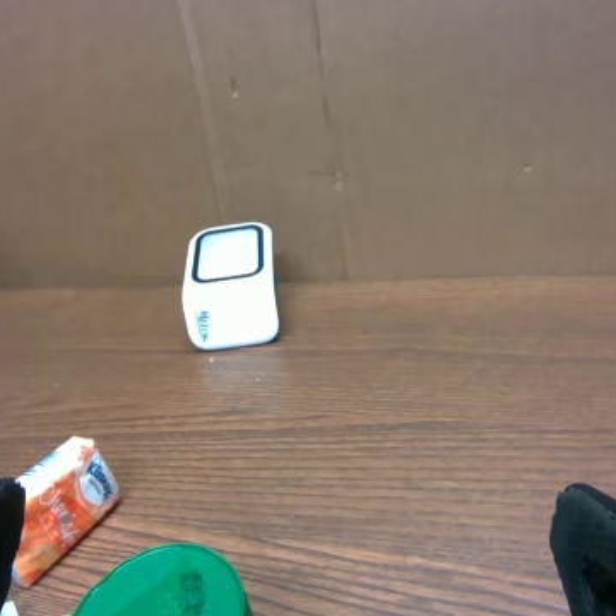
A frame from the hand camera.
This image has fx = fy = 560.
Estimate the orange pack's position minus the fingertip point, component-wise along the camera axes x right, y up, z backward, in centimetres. (-13.8, -8.5, -23.3)
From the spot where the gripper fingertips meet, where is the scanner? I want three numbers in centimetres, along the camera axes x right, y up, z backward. (-5.6, 5.4, -43.2)
